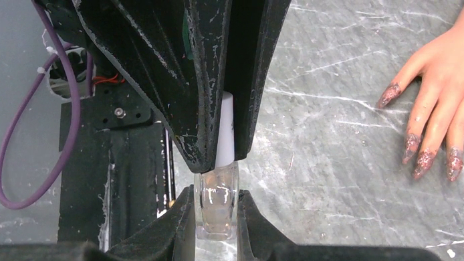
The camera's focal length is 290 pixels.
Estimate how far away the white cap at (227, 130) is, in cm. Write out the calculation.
True span ≈ 3.1 cm
Endpoints: (224, 166), (231, 94)
Apparent span = √((231 − 224)² + (166 − 94)²) = 72 px
Depth = focal length × true span / apparent span = 290 × 3.1 / 72 = 12.5 cm
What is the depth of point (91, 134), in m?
0.341
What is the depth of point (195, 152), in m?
0.120
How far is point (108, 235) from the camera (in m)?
0.298
